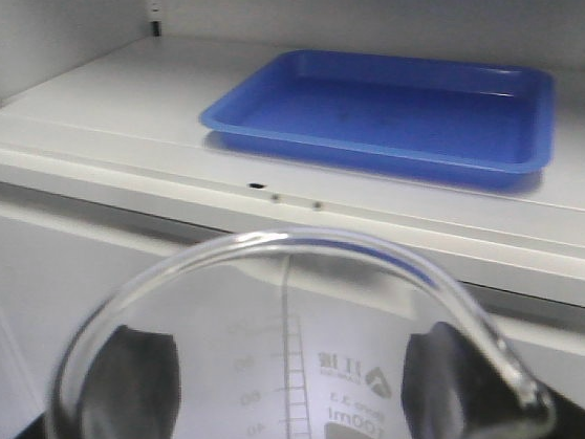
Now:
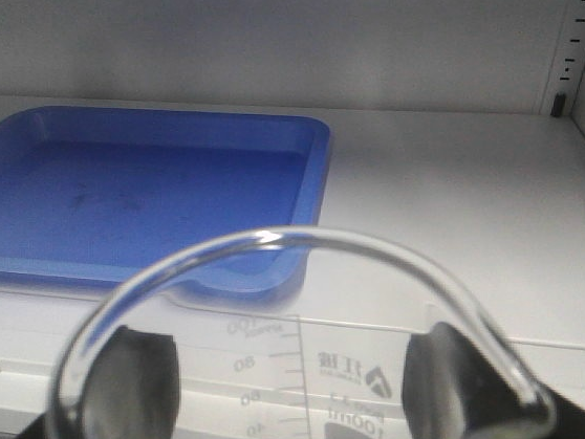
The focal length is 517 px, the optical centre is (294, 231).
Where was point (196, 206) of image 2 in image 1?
[441, 128]
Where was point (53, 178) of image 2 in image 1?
[320, 102]
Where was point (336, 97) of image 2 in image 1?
[546, 59]
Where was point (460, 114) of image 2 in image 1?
out of view
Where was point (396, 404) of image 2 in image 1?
moved
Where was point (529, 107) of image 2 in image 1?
out of view
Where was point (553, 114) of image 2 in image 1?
out of view
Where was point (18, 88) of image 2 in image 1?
[264, 40]
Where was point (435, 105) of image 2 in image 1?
out of view
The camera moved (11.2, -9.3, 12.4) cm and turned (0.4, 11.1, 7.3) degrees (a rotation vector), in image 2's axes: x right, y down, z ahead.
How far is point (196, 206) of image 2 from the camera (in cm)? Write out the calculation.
In image 1: (441, 128)
Lens distortion: small
Without the rotation = (441, 128) rotated by (-0.4, -11.1, -7.3) degrees = (324, 124)
Disparity in x = 324 - 196 = 128 px
Pixels from centre = 324 - 294 = 30 px
Depth = (focal length × move right - pixels from centre × move ahead) / disparity = (517 × 11.2 - 30 × 12.4) / 128 = (5790.4 - 372) / 128 = 5418.4 / 128 = 42.3 cm
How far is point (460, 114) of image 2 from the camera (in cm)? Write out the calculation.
In image 1: out of view, so can't triangulate
Depth by eye ≈ 58.3 cm
